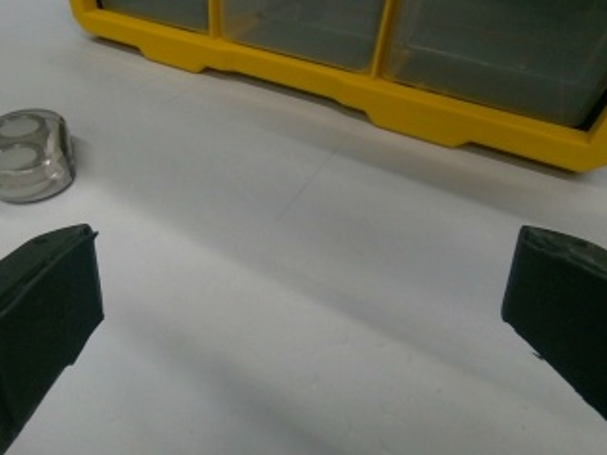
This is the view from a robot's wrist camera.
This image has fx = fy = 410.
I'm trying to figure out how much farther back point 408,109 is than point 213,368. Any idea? 0.112m
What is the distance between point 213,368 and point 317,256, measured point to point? 0.067m
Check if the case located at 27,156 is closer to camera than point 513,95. Yep
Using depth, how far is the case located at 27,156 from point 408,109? 0.208m
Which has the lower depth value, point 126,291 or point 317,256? Point 126,291
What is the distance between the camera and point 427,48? 0.239m
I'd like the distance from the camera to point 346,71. 0.265m
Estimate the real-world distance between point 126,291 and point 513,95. 0.222m
